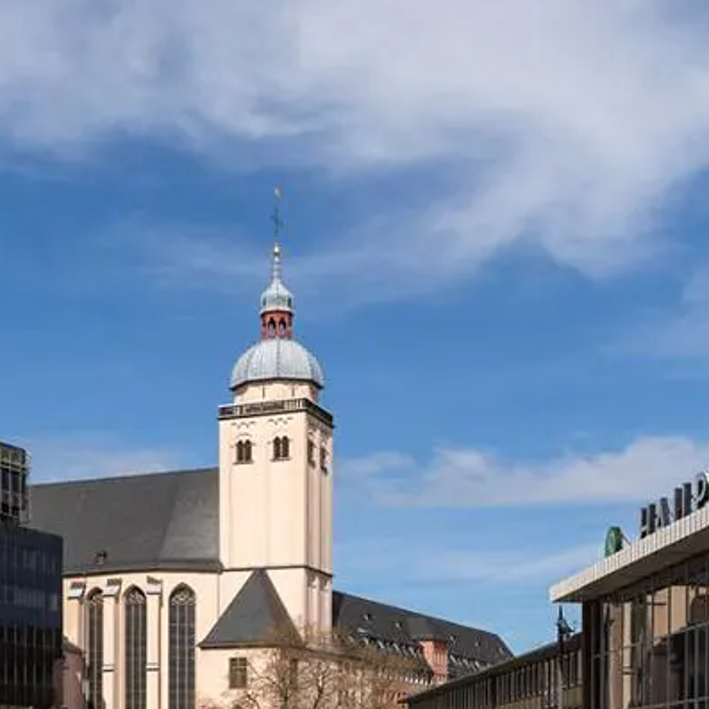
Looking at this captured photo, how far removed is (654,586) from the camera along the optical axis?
53742 millimetres

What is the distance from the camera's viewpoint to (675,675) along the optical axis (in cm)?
5088

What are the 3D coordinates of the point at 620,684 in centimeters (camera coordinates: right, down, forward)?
(871, 1080, 5729)

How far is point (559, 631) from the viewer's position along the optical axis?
67121 millimetres

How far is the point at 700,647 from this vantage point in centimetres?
4854

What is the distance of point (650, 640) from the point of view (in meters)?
53.7

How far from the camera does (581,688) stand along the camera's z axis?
6481 cm

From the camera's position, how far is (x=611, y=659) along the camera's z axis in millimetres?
58775

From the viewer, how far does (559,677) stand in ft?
233

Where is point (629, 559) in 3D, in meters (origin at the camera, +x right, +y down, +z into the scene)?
(8.11, 6.07, 51.99)

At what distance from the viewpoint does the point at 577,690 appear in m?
67.4
